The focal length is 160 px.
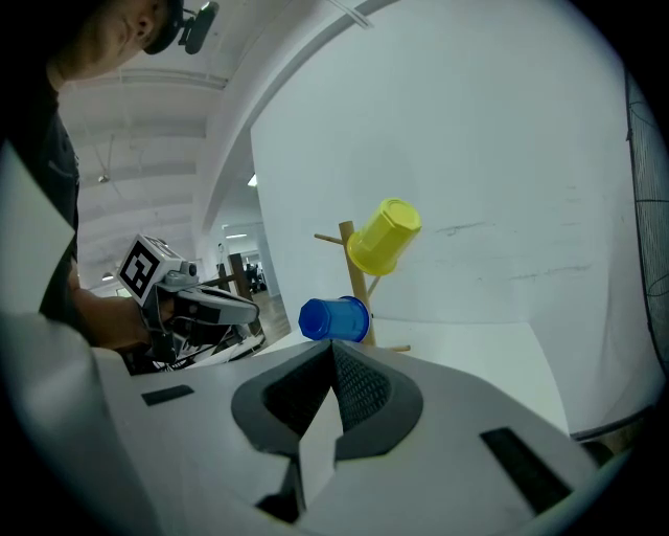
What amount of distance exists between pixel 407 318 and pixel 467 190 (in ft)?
1.45

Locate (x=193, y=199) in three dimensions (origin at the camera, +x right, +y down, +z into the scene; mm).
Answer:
(-3149, -1470, 2675)

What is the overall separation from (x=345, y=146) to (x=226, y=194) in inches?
85.07

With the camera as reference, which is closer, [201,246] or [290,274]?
[290,274]

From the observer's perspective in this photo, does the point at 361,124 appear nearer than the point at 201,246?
Yes

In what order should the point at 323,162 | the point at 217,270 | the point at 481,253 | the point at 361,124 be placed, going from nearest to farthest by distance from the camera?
the point at 481,253 → the point at 361,124 → the point at 323,162 → the point at 217,270

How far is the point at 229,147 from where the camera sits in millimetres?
1082

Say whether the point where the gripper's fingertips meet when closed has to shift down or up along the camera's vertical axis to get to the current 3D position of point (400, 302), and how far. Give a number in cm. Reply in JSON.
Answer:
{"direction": "down", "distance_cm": 7.5}

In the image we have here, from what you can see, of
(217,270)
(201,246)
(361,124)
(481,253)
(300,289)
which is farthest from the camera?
(201,246)

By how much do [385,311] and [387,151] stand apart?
1.815ft

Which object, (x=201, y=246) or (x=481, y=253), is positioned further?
(x=201, y=246)

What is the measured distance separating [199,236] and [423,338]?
5.02m

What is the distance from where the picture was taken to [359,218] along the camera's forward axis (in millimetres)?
550

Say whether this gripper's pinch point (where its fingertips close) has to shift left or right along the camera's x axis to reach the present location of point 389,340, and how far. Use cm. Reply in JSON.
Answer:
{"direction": "right", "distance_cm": 17.3}

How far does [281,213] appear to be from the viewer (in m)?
0.84

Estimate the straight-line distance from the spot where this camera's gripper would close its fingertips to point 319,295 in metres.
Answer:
0.69

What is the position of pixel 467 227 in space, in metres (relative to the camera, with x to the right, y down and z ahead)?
(0.355, -0.100, 0.340)

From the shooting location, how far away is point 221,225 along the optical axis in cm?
355.1

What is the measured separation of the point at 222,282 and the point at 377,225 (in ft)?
7.05

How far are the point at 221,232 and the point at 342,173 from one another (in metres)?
4.31

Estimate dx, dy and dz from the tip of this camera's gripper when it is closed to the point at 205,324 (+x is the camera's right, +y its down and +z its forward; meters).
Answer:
(-0.154, 0.020, 0.050)

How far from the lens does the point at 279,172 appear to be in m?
0.78

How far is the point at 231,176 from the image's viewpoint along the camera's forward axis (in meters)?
1.51

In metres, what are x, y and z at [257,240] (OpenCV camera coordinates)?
(-2.314, -0.747, 4.437)

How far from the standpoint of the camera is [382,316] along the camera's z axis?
57.7 cm

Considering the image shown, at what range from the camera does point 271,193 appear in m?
0.87

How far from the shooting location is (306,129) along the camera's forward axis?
0.59 metres
